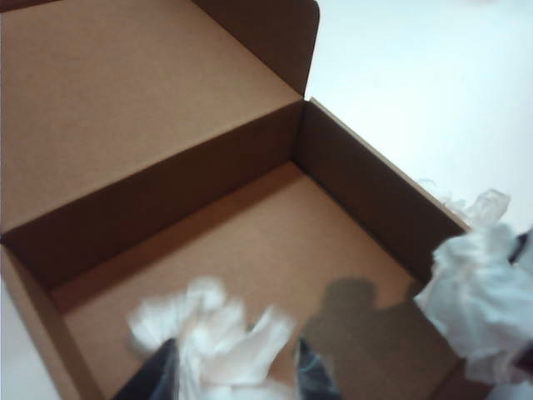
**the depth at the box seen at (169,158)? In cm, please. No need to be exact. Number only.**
22

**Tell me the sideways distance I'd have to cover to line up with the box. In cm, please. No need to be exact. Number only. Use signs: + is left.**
5

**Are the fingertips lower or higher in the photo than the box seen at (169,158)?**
lower

